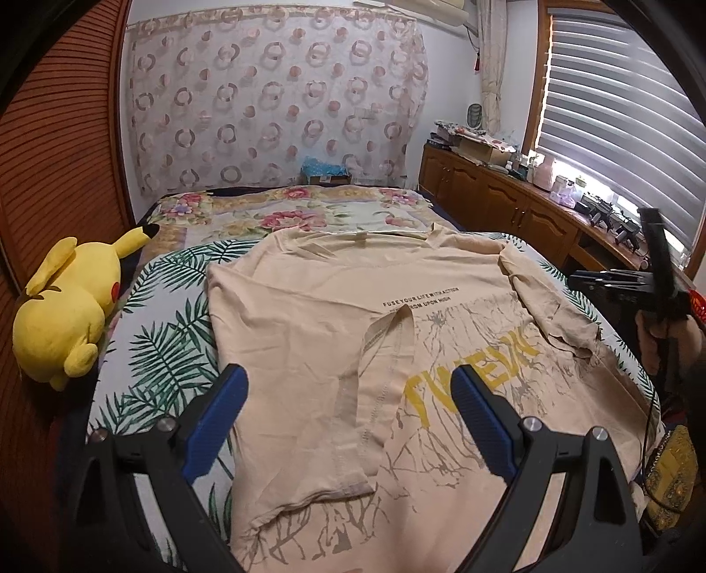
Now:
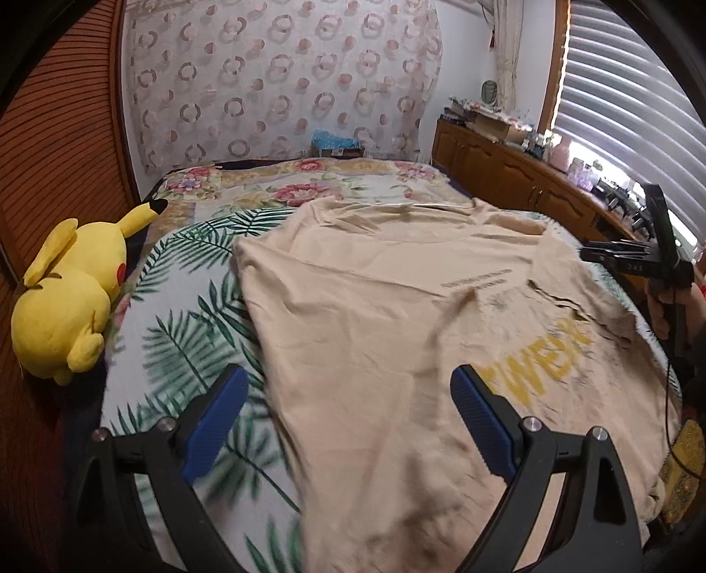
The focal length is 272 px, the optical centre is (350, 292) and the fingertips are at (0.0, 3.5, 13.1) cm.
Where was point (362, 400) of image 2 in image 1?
[296, 398]
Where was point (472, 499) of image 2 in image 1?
[384, 488]
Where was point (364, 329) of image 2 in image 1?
[305, 340]
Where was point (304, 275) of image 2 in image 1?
[261, 296]
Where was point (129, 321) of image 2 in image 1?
[120, 329]
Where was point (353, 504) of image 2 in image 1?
[279, 479]
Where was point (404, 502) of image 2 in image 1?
[321, 482]
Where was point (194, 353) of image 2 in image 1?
[169, 355]
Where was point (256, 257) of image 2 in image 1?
[222, 281]
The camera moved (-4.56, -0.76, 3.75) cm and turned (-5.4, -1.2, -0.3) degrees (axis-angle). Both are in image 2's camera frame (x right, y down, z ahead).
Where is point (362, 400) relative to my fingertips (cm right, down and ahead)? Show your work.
Match in image 1: (296, 398)
Lens distortion: too large to triangulate
Depth by eye ≈ 16.1 cm
Right of the camera ≈ 0.8 cm
Down from the camera ≈ 6.8 cm
From the fingertips = (right, down, depth) − fingertips = (0.8, 6.8, 16.1) − (0.0, 3.5, 13.1) = (0.8, 3.3, 3.0) cm
Between the fingers? no
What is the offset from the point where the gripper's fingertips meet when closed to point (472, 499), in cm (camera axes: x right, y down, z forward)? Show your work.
Match in image 1: (384, 488)
Lens distortion: too large to triangulate
Depth by eye ≈ 11.3 cm
Right of the camera ≈ 7.2 cm
Down from the camera ≈ 12.2 cm
From the fingertips = (right, down, depth) − fingertips = (7.2, 12.2, 11.3) − (0.0, 3.5, 13.1) = (7.2, 8.7, -1.8) cm
Between the fingers? no
